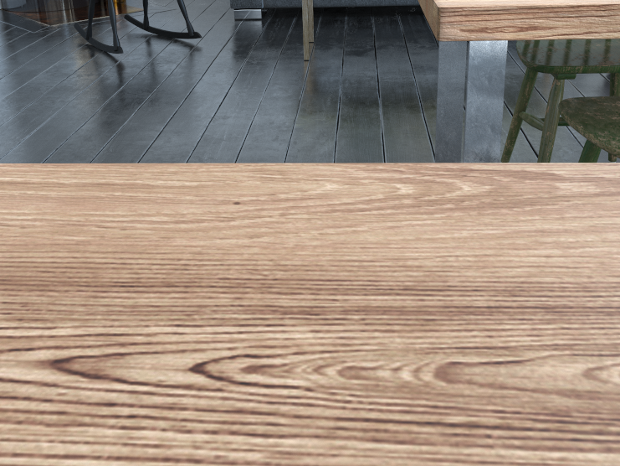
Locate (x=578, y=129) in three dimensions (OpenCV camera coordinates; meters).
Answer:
(0.55, -0.21, 1.51)

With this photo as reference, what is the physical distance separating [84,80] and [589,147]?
2669 millimetres

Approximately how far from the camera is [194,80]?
3514 millimetres

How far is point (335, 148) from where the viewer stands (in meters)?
2.67

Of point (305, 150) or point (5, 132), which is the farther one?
point (5, 132)

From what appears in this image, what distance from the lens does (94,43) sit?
424cm

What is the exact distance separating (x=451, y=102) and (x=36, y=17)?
3969 millimetres

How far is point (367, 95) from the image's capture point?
127 inches

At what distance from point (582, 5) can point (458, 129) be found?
1009 millimetres

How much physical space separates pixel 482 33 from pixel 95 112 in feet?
7.25

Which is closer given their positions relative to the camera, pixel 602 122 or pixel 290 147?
pixel 602 122

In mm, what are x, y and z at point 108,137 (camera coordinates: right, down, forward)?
(-781, -365, 2818)

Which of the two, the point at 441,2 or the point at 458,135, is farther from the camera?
the point at 458,135

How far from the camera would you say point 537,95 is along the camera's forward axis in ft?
10.3

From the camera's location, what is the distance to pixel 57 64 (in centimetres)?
390

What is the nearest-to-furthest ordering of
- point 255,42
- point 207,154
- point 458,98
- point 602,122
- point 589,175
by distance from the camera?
point 589,175 < point 602,122 < point 458,98 < point 207,154 < point 255,42

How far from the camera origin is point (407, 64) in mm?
3688

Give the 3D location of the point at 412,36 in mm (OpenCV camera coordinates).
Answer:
(601, -1148, 4236)

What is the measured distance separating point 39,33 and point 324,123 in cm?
267

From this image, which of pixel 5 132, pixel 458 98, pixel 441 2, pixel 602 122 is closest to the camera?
pixel 441 2

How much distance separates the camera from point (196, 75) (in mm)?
3597

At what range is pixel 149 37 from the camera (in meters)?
4.44

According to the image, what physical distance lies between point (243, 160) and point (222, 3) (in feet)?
10.7
